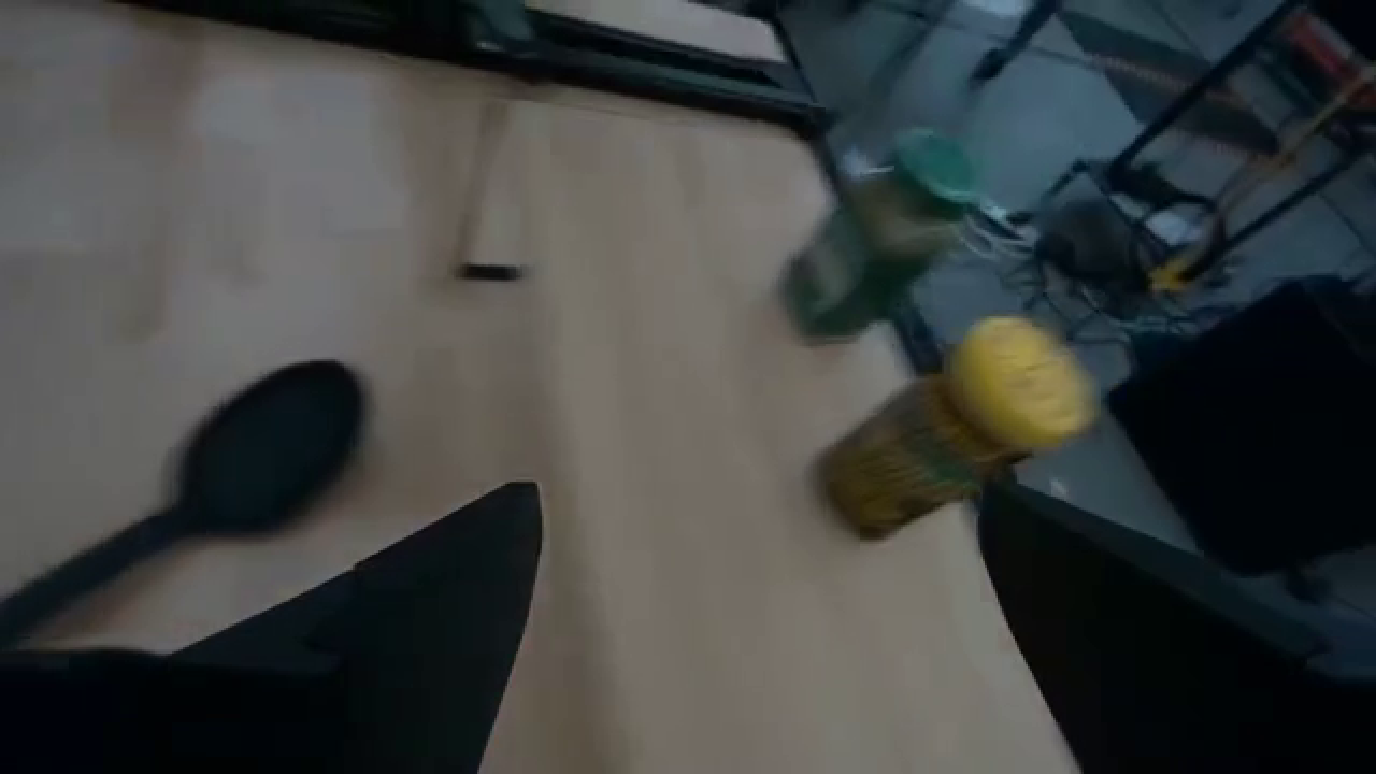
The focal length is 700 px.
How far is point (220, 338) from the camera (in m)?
0.399
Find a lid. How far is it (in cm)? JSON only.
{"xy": [934, 164], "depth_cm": 29.5}
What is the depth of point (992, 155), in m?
2.519
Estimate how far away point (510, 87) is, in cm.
60.6
